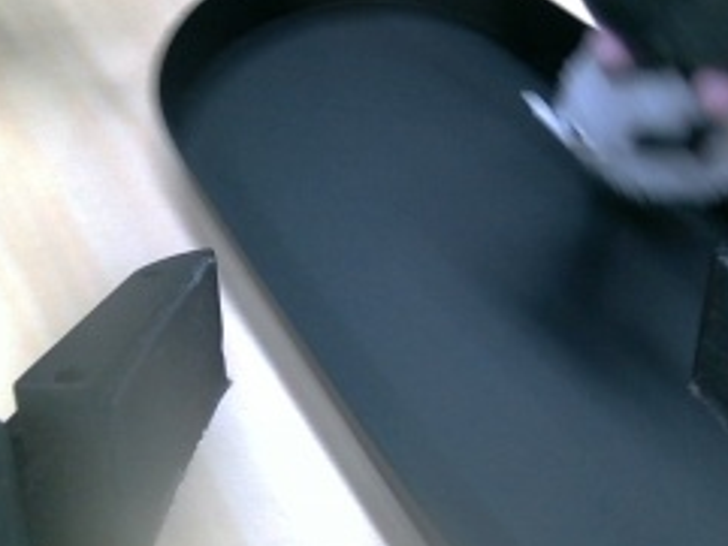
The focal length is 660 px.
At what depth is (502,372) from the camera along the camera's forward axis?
19.5 cm

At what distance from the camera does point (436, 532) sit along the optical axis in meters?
0.159

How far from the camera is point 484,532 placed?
0.562 ft

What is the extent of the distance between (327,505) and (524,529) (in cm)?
5.2

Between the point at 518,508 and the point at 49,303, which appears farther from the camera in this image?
the point at 49,303

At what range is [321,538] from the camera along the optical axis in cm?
17.3

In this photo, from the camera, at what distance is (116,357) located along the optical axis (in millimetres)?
72

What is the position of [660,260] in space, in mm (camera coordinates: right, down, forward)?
(98, -4, 212)

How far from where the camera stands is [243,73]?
276 mm

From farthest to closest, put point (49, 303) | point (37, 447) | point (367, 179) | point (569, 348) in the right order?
point (367, 179)
point (49, 303)
point (569, 348)
point (37, 447)

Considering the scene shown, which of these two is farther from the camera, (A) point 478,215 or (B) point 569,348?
(A) point 478,215

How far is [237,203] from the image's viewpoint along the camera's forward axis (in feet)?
0.776

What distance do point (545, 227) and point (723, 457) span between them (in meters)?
0.089

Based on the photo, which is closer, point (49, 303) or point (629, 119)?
point (629, 119)

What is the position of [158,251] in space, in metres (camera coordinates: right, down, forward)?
(-0.069, -0.007, 0.228)

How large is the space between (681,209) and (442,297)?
0.301 ft

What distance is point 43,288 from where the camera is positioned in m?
0.222

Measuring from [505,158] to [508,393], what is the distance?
9.4 centimetres

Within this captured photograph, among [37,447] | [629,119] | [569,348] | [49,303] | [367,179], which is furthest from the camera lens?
[367,179]

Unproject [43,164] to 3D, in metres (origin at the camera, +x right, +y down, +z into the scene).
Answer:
(-0.120, -0.041, 0.253)

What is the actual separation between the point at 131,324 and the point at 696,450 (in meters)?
0.161

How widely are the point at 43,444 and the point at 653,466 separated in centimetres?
15.9

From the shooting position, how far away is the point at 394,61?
0.904 ft
